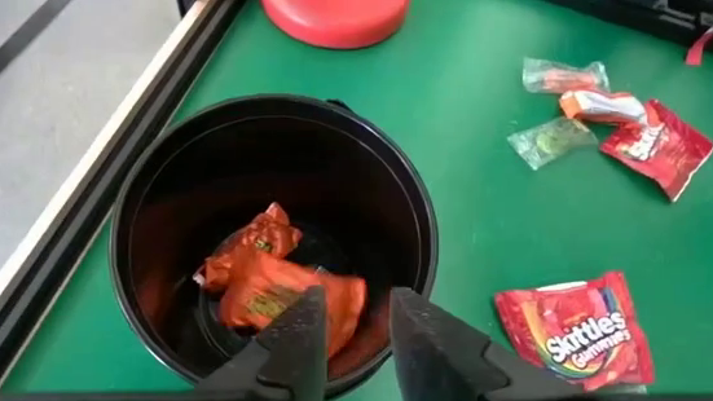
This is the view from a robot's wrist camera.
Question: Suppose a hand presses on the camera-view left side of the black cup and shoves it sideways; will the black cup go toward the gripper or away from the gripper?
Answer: toward the gripper

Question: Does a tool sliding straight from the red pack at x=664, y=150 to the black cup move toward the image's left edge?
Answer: yes

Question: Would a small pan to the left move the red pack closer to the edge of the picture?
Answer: yes

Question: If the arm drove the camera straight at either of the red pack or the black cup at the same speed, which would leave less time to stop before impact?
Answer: the black cup

